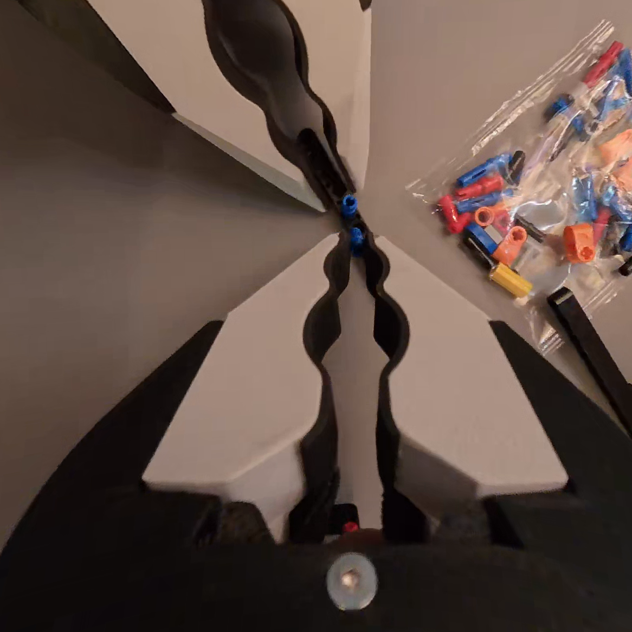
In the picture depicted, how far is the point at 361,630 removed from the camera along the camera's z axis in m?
0.049

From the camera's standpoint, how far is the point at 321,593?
2.03 inches

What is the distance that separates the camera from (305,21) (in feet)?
0.371

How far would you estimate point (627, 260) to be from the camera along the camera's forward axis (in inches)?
6.47

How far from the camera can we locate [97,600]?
54mm

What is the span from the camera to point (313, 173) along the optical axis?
0.164 metres

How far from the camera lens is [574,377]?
0.173 metres

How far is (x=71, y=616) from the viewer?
5.2cm

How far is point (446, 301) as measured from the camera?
0.098m
